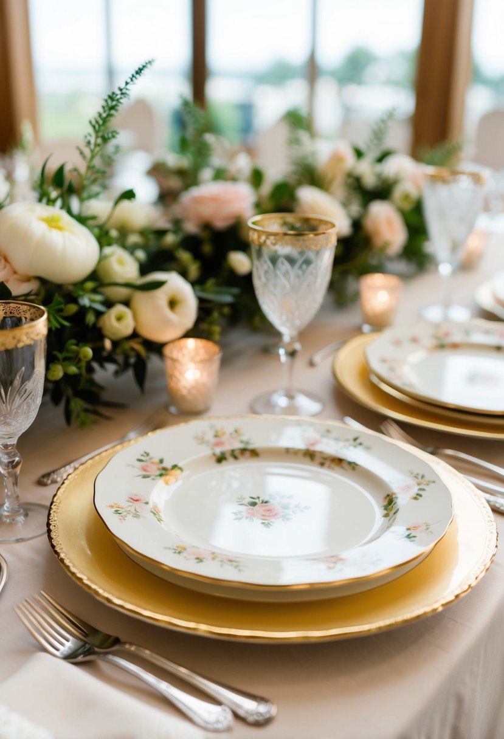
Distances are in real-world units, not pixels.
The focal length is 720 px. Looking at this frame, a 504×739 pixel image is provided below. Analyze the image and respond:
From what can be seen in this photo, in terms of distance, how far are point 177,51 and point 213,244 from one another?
4379 mm

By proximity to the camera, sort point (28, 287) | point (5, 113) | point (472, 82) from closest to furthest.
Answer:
point (28, 287)
point (472, 82)
point (5, 113)

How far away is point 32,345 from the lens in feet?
1.99

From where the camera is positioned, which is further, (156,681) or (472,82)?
(472,82)

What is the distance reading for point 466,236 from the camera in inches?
50.6

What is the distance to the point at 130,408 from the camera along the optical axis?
3.15ft

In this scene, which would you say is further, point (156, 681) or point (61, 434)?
point (61, 434)

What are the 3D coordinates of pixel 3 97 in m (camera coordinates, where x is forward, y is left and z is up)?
(4.91, 1.70, 1.86)

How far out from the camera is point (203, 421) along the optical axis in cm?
81

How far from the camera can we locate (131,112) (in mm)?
3803

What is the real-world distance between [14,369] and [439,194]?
0.93 metres

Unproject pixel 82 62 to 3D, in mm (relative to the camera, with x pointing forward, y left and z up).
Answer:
(5141, 1217, 2205)

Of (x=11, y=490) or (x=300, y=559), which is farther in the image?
(x=11, y=490)

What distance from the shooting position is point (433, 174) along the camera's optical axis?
4.27 feet

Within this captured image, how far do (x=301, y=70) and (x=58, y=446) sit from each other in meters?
4.41

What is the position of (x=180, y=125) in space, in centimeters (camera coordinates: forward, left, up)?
(535, 54, 182)

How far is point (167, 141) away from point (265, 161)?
1992 mm

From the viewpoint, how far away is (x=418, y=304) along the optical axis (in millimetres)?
1434

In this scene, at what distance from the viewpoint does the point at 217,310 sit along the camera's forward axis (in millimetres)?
1102

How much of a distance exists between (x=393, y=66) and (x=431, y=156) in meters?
2.84

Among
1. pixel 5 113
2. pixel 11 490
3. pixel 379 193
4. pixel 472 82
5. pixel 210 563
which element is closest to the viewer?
pixel 210 563

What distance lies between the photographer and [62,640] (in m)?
0.53

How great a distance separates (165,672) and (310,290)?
1.79 feet
